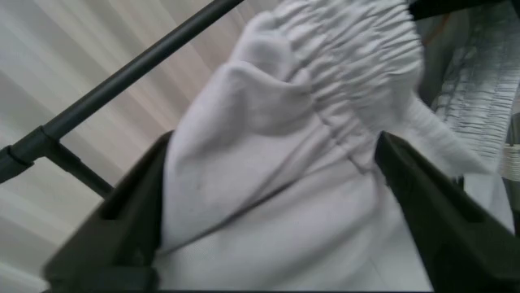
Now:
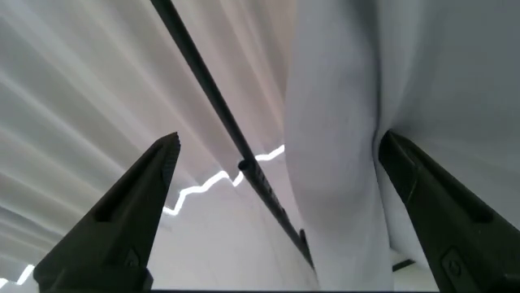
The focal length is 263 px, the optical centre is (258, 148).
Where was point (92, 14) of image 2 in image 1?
[46, 169]
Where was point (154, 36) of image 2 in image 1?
[108, 170]
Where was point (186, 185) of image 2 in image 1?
out of view
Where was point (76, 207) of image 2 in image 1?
out of view
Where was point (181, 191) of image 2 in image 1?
out of view
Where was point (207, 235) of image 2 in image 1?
out of view
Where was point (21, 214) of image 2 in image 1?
out of view
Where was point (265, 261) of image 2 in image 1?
out of view
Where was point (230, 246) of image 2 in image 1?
out of view
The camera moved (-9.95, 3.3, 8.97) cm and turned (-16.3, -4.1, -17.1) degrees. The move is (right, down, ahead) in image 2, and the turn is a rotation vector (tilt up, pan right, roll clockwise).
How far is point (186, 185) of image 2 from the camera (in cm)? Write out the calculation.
Match in image 1: out of view, so can't triangulate
Depth ≈ 147.2 cm
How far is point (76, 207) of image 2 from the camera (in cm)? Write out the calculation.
Match in image 1: out of view, so can't triangulate
Depth ≈ 129.4 cm
